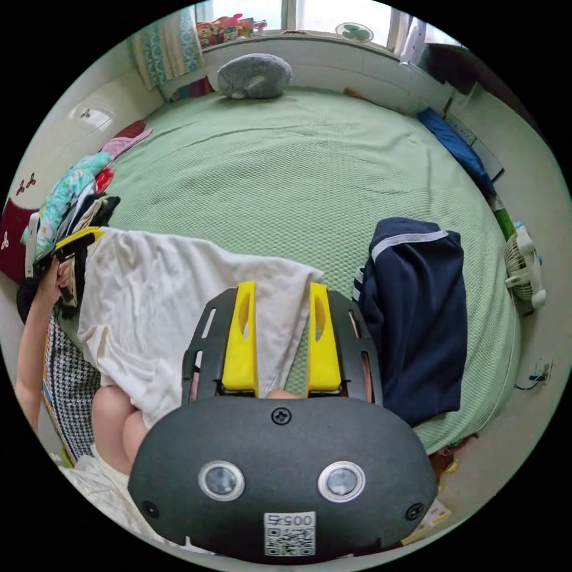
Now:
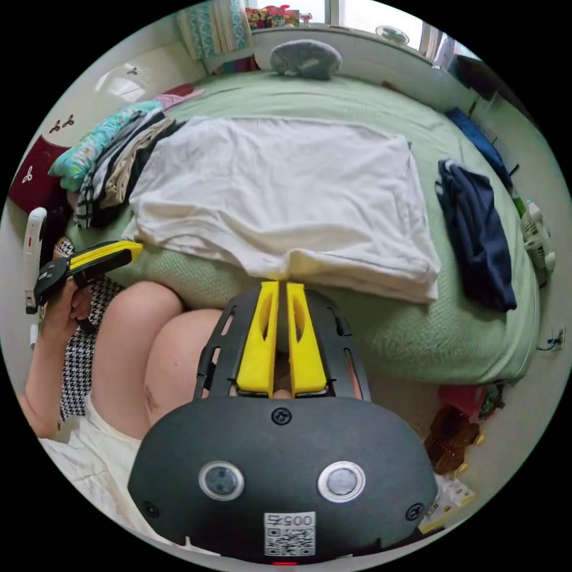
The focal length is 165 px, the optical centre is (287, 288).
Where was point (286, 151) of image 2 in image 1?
[173, 271]
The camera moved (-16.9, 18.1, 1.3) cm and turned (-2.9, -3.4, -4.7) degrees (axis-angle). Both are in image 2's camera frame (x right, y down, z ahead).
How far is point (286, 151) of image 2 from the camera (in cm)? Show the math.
Match in image 1: (173, 271)
Lens distortion: too large to triangulate
Depth by eye ≈ 22.9 cm
